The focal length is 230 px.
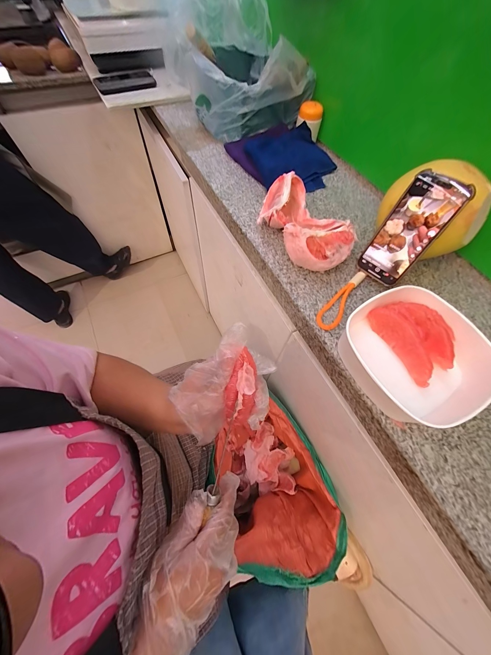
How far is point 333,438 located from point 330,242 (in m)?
0.36

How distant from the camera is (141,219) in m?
1.12

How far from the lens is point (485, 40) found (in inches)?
37.20

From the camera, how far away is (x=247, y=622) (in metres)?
0.37

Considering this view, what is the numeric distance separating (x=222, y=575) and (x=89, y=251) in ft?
3.91

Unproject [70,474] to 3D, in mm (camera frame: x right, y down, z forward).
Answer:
(-154, 129, 203)

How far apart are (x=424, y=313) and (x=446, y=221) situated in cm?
12.3

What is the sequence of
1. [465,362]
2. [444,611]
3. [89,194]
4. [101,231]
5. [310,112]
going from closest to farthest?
[465,362]
[444,611]
[310,112]
[89,194]
[101,231]

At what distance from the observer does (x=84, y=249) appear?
1002 millimetres

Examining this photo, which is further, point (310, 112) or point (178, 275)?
point (178, 275)

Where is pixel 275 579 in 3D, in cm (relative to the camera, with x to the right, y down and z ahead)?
(5.1, 43.3, 39.5)

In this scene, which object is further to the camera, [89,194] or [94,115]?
[89,194]

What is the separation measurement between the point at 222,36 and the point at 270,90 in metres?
0.23

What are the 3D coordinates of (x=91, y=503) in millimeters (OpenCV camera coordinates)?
(-138, 158, 206)

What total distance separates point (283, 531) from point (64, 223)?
118.3cm

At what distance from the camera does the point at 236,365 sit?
0.25 meters

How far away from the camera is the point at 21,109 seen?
0.66 metres

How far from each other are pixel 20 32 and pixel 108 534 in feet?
4.34

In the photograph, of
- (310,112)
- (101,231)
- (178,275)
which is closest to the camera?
(310,112)

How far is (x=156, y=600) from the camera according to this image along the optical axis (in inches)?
8.10

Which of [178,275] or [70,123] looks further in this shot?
[178,275]

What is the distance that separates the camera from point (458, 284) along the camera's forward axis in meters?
0.40

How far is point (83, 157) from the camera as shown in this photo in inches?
31.59
